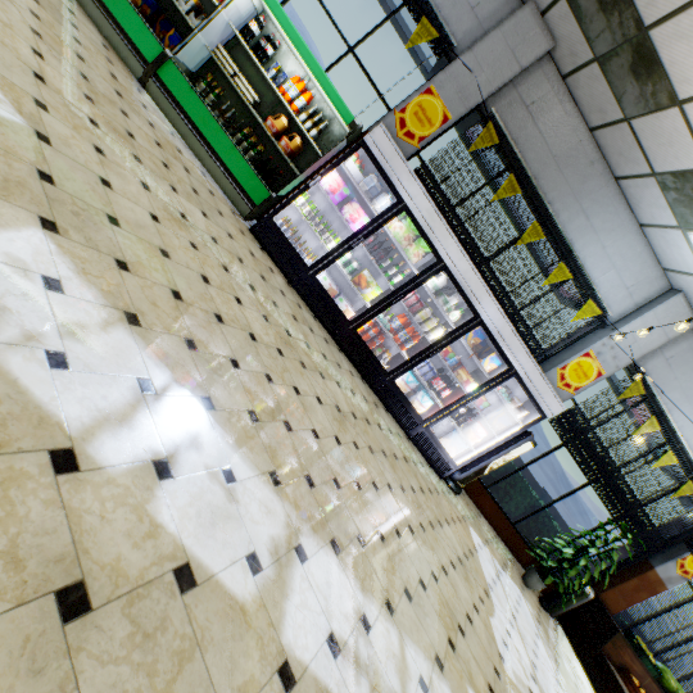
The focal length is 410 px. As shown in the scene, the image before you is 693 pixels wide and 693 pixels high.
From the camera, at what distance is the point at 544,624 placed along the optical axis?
24.8 ft

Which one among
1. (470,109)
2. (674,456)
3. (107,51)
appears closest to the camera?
(107,51)

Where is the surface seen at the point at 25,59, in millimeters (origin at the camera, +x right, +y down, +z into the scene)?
(-2371, -2116, 2829)

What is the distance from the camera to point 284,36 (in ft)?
17.8

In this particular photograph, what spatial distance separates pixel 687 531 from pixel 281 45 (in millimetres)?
10788

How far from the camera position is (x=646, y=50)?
4.64 m

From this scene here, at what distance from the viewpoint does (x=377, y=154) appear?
17.7ft

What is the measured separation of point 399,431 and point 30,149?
5.63 meters

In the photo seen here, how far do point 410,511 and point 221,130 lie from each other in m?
5.35

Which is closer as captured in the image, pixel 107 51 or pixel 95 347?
pixel 95 347

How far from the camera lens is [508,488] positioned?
8811 mm

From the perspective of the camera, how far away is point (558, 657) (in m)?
6.89

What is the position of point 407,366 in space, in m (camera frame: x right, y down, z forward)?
(0.93, 0.29, 6.44)

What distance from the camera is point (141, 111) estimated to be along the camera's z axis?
4.62 meters

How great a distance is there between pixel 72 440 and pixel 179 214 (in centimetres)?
280

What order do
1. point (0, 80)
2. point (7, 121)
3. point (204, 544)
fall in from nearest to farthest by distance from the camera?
point (204, 544), point (7, 121), point (0, 80)

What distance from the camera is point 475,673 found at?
353 cm

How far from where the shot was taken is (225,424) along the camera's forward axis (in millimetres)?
2405

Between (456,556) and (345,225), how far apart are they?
188 inches

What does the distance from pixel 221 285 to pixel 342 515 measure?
7.07 ft

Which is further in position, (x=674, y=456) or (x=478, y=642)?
(x=674, y=456)

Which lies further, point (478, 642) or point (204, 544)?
point (478, 642)

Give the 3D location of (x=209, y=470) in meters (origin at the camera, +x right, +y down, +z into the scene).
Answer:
(-0.69, 0.61, 2.05)
